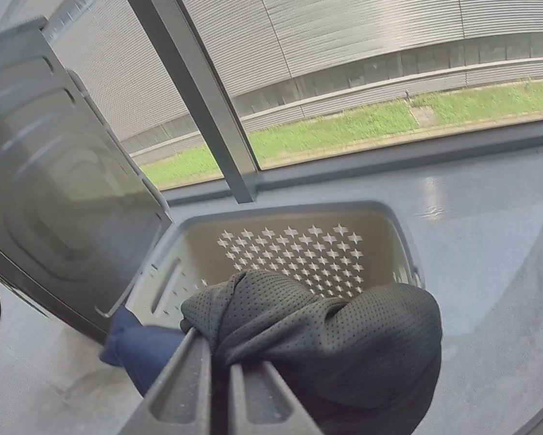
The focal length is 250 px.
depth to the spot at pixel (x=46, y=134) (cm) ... 33.5
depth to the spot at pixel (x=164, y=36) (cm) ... 52.9
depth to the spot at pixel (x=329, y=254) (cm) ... 44.1
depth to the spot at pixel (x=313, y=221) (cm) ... 39.3
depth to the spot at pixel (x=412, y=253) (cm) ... 26.6
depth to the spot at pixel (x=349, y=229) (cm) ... 38.4
